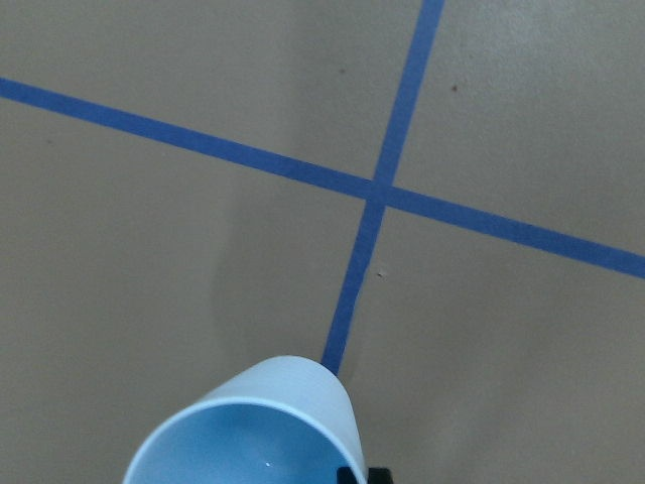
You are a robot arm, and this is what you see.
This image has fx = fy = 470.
Along the camera's viewing axis, point [12, 208] is 0.27 m out.
The image puts point [482, 312] at a depth of 0.24 m.
Point [188, 118] has a depth from the camera of 0.26 m.
The estimated depth of point [6, 139] from the camera is 0.27 m.
A string stretched from point [12, 208] to point [6, 139] would measure 0.04 m.
The image puts point [566, 102] at a depth of 0.23 m.
